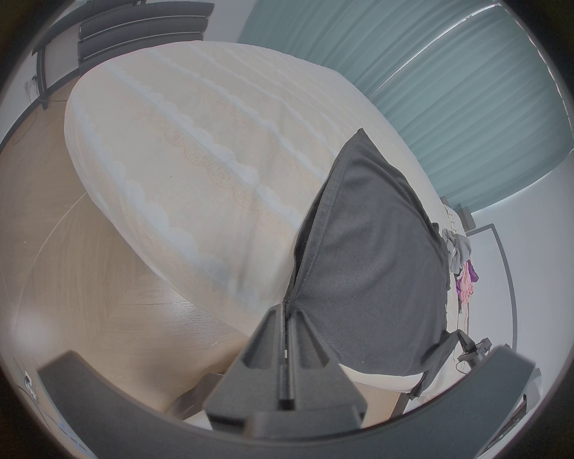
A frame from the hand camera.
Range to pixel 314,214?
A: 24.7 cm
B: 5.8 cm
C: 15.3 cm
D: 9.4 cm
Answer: C
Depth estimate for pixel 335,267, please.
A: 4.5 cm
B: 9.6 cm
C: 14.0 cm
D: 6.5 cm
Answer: C
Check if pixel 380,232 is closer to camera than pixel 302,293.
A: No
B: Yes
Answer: A
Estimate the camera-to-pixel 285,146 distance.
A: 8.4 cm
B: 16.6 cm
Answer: B
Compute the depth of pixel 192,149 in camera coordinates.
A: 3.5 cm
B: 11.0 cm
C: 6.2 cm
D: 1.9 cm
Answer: B
